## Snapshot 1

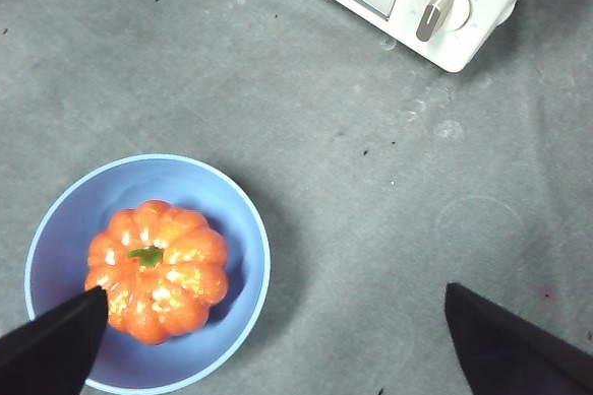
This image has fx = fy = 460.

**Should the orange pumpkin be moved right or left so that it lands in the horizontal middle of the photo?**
Right.

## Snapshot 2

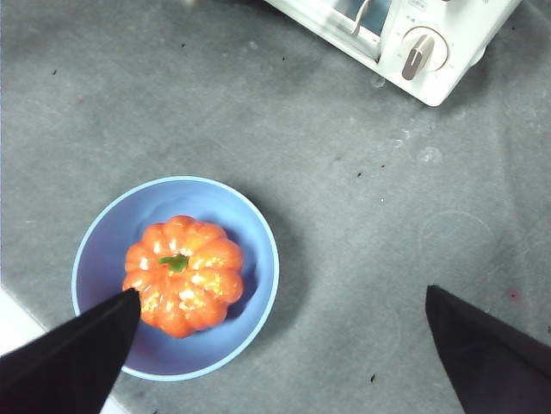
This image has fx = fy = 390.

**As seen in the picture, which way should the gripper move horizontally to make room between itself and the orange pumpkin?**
Right.

